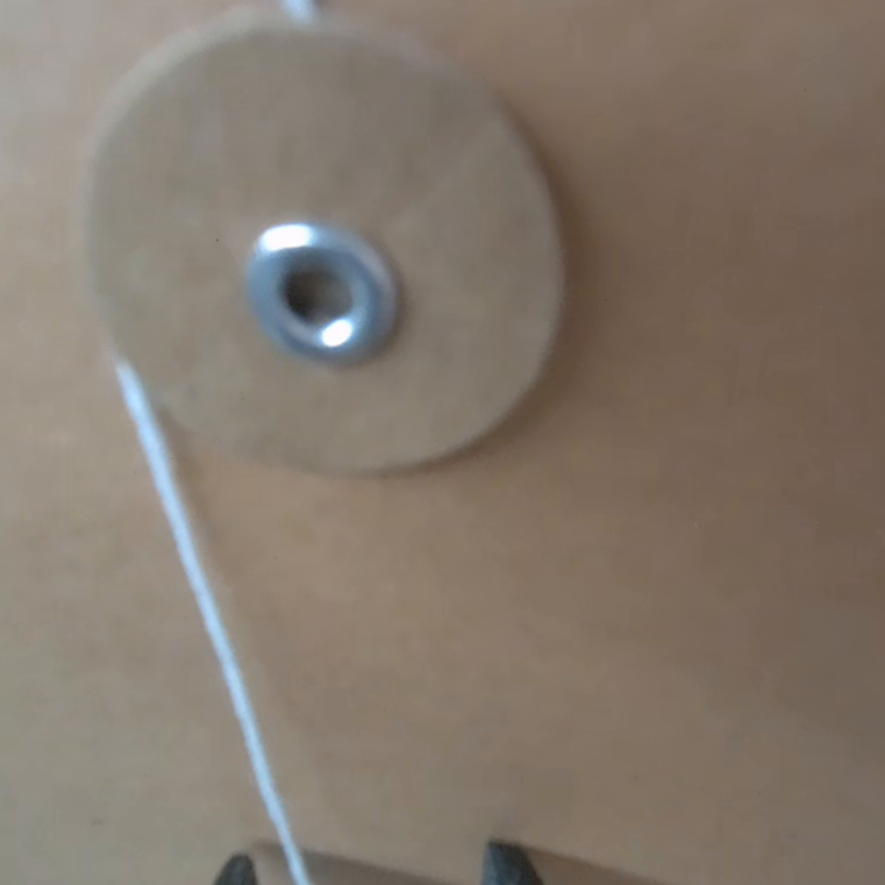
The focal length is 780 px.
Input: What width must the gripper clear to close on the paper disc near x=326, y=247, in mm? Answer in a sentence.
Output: The real-world width of the paper disc near x=326, y=247 is close to 33 millimeters.
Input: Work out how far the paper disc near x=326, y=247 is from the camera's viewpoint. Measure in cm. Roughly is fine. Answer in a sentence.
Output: In this image, the depth of the paper disc near x=326, y=247 is roughly 5 centimeters.
